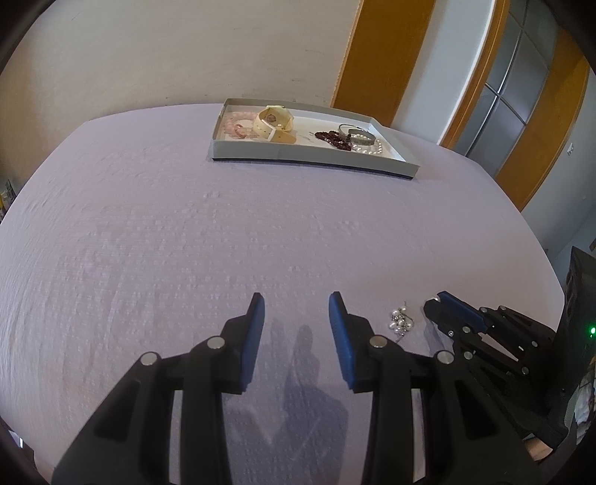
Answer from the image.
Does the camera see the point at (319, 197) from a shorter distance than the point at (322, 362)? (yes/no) no
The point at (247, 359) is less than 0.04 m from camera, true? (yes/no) no
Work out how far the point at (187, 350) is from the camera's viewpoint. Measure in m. About 0.123 m.
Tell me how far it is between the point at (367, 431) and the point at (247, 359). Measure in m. Straight line: 0.108 m.
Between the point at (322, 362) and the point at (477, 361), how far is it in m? It's about 0.108 m.
